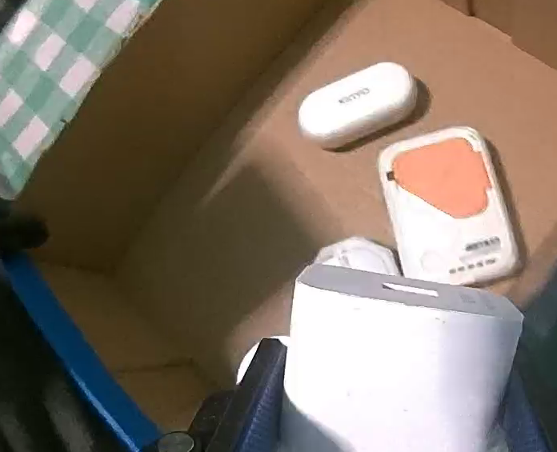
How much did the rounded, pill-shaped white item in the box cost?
The photo can't show that.
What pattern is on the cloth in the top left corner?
A checked (gingham) pattern
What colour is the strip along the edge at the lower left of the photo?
Blue
Okay, the white rectangular charger block located at column 396, row 390 versus the oval case located at column 356, row 104: which one's closer to the camera?
Looks like the white rectangular charger block.
How far would I have to move to get from the white rectangular charger block located at column 396, row 390 to the oval case located at column 356, row 104 in a straight line?
About 22.1 cm, straight-line.
